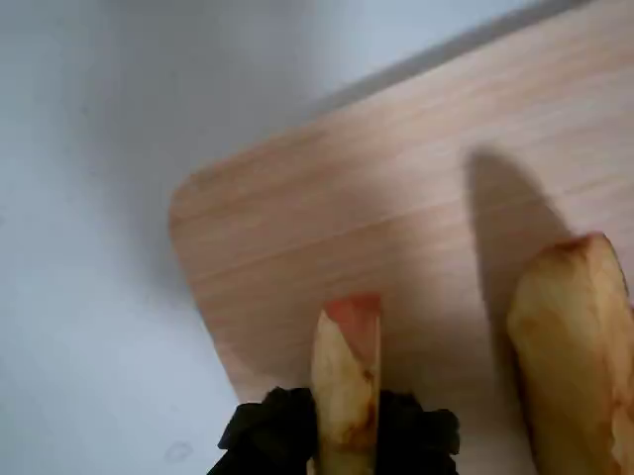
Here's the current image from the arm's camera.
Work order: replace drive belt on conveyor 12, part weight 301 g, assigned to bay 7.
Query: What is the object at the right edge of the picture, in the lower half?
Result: A piece of cut apple
Query: Between the spot at pixel column 453, row 125 and the spot at pixel column 145, row 224, which is nearer the lens? Use a full sentence.
Result: The nearer to the camera, of the spot at pixel column 145, row 224 and the spot at pixel column 453, row 125, is the spot at pixel column 453, row 125.
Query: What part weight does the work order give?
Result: The work order gives a part weight of 301 g.
Query: What distance separates the spot at pixel column 419, row 371 from the camera (centimeters)? Use a full sentence.
Result: The spot at pixel column 419, row 371 sits 11.2 centimeters from the camera.
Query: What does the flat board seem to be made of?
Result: Light-coloured wood
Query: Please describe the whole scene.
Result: A light wooden board lies on a pale, whitish surface, seen from above. Two pieces of cut apple with browned flesh and bits of red skin are in view, one at the right and one at the bottom between the dark tips of a gripper. The picture is a little blurry, and soft shadows fall across the board and the surface.
Query: What is the distance between the camera and the cutting board near column 396, row 198 (centimeters)? Use a full sentence.
Result: The z-distance from the camera to the cutting board near column 396, row 198 is 10.2 centimeters.
